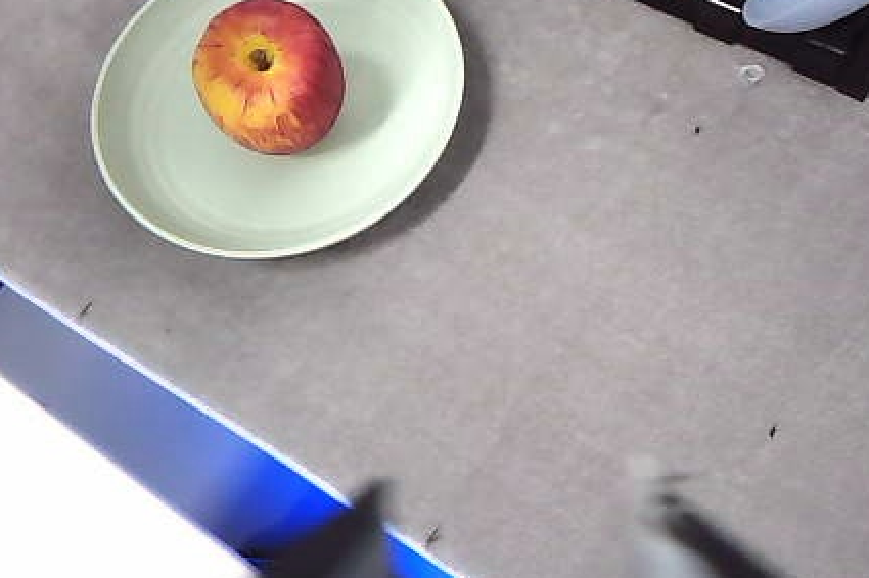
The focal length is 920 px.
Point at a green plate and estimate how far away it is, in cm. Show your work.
Location: (219, 197)
Edge pixels: (95, 98), (461, 98)
Apparent size = 461 − 95 = 366 px
True size ≈ 19.4 cm
Distance = focal length × true size ÷ apparent size = 920 × 19.4 ÷ 366 = 48.8 cm
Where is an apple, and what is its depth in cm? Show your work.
Location: (268, 74)
Edge pixels: (204, 109), (332, 45)
Apparent size = √((332 − 204)² + (109 − 45)²) = 143 px
True size ≈ 6.9 cm
Distance = focal length × true size ÷ apparent size = 920 × 6.9 ÷ 143 = 44.4 cm
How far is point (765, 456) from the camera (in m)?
0.42
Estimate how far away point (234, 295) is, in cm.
47.1
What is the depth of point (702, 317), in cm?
44.6
